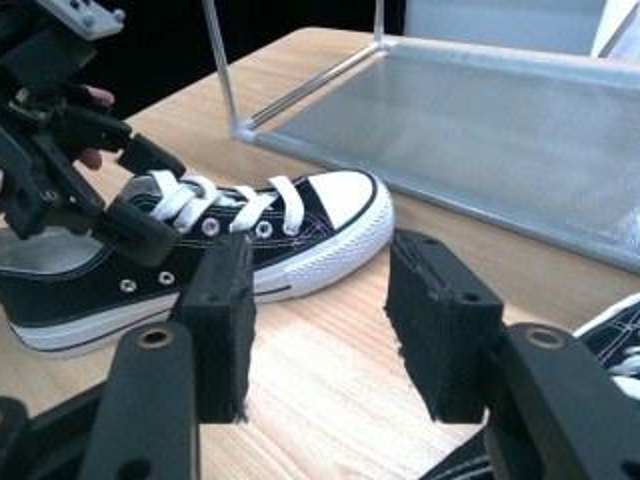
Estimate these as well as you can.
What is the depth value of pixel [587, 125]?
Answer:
around 38.0cm
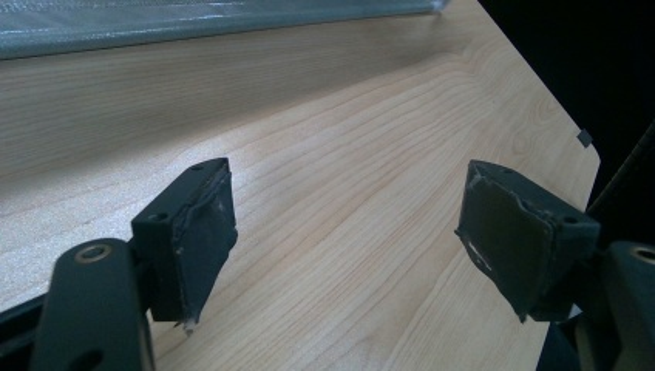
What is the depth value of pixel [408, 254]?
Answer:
around 20.6cm
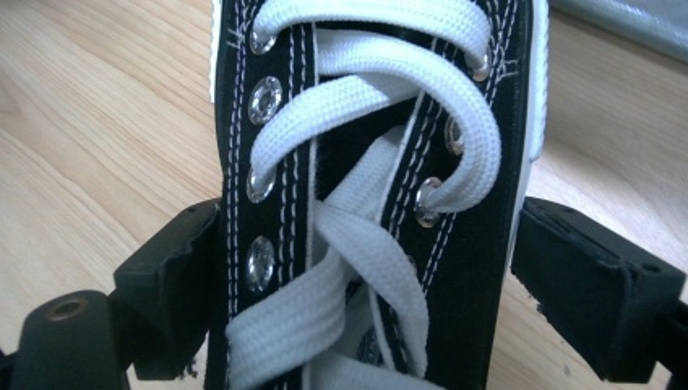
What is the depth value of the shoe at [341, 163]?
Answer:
around 7.2cm
